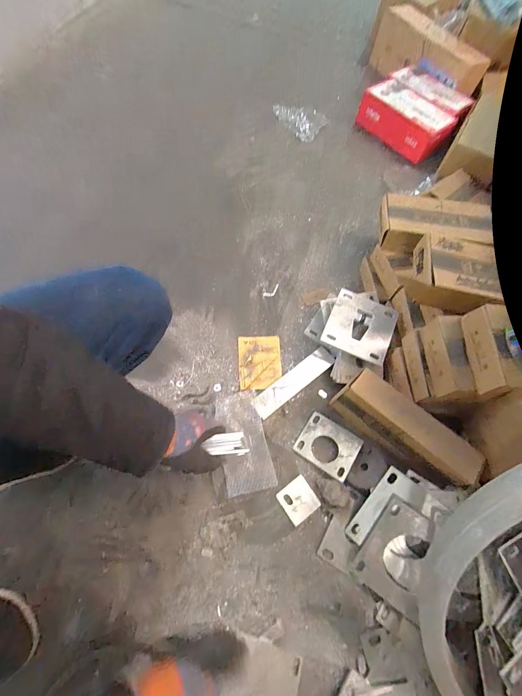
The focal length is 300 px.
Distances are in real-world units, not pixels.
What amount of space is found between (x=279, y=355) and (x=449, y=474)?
1.337ft

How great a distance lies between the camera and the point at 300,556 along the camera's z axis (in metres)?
0.579

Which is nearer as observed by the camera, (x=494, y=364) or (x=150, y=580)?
(x=494, y=364)

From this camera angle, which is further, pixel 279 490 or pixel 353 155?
pixel 353 155

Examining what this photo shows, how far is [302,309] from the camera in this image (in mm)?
793

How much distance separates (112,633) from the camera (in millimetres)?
509

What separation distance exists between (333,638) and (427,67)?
166.3 cm

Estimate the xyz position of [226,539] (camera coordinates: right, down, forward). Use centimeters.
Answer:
(-6.6, 36.8, 57.8)

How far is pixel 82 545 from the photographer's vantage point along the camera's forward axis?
55.1 cm

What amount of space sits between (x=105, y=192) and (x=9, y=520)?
1.034 m

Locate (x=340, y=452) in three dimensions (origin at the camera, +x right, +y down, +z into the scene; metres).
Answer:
(0.171, 0.224, 0.644)

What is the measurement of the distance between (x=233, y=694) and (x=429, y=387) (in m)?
0.610

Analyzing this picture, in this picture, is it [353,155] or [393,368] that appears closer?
[393,368]

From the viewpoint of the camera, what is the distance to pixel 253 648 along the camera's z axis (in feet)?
1.680

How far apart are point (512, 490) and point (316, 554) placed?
376 millimetres

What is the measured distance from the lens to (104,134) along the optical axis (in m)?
1.058

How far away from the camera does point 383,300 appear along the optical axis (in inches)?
29.40

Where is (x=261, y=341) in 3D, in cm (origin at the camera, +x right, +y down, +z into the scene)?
(0.2, -1.7, 75.1)

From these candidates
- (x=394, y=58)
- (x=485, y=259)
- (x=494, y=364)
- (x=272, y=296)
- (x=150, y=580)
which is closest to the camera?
(x=494, y=364)

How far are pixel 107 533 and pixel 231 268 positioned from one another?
2.163 feet

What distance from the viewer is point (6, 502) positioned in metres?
0.531

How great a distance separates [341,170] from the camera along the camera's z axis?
994 millimetres

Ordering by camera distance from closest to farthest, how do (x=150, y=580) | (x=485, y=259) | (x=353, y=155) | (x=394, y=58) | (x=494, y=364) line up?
1. (x=494, y=364)
2. (x=150, y=580)
3. (x=485, y=259)
4. (x=353, y=155)
5. (x=394, y=58)
